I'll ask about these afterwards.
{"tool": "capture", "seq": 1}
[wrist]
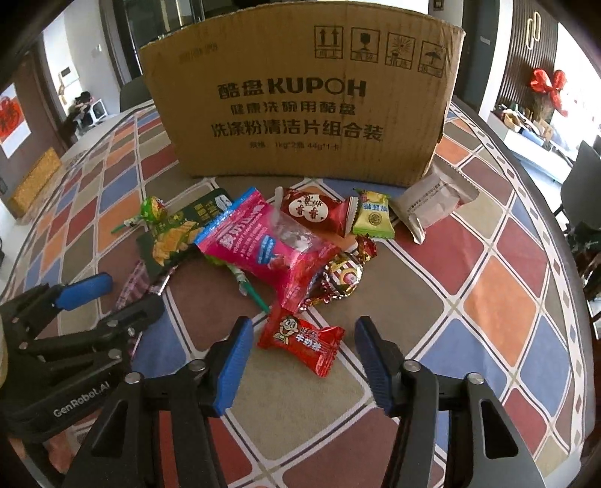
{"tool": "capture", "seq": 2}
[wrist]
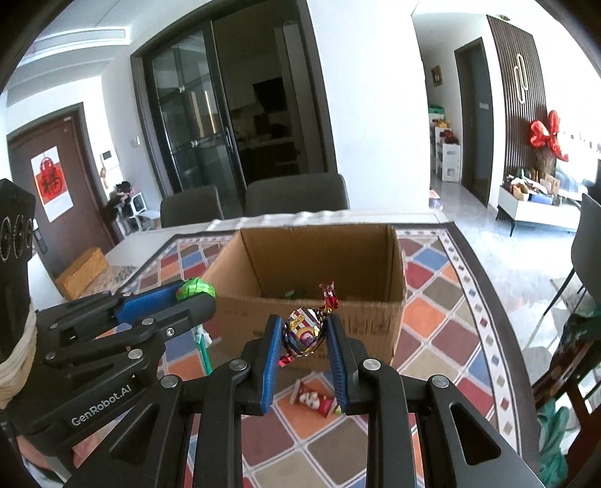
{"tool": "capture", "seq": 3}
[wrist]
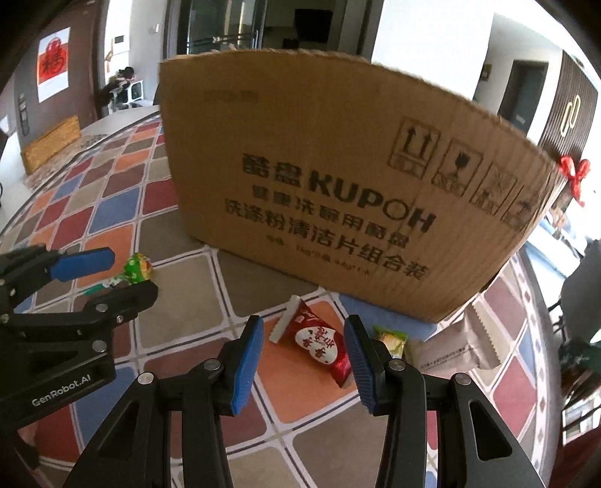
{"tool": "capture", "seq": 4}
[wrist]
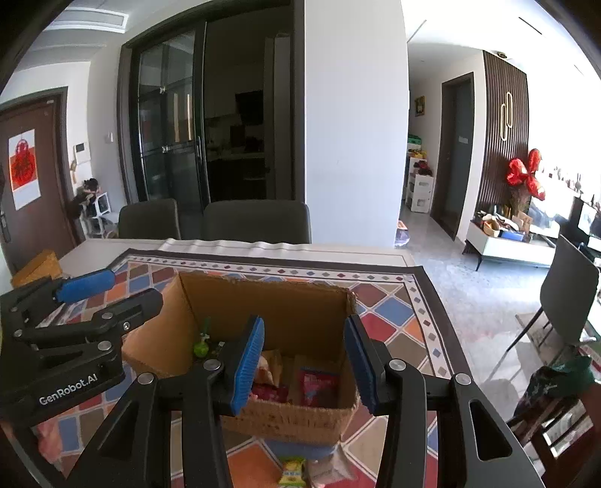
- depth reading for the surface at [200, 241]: 719 mm.
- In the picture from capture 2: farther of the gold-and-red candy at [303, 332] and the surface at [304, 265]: The surface at [304, 265].
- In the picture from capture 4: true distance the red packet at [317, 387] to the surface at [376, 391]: 228 mm.
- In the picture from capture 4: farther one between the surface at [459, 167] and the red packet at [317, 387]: The surface at [459, 167].
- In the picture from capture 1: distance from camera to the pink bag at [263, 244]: 122 mm.
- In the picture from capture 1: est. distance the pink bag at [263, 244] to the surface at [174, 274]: 81 mm.
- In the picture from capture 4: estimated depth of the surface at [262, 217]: 717 mm.
